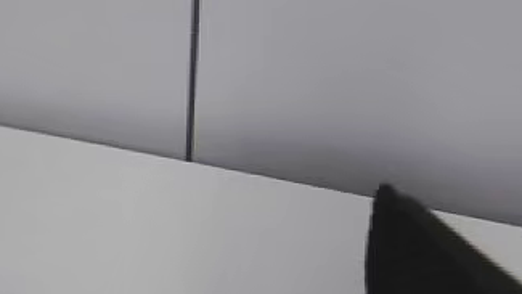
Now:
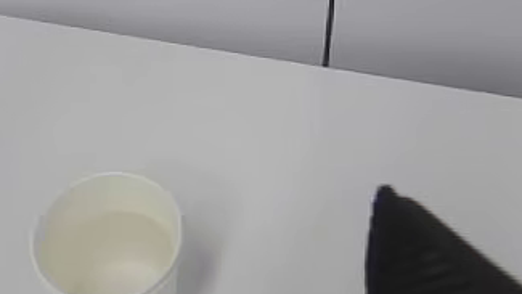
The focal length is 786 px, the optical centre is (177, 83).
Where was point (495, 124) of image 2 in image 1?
hidden
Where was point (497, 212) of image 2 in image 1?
out of view
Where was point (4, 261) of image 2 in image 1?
out of view
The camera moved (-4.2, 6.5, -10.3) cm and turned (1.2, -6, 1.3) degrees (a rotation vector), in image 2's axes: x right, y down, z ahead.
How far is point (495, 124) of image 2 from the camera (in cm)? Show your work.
In image 1: hidden, so can't triangulate
Depth by eye ≈ 52.8 cm
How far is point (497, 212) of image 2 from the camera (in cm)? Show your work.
In image 1: out of view, so can't triangulate
Depth by eye ≈ 47.7 cm
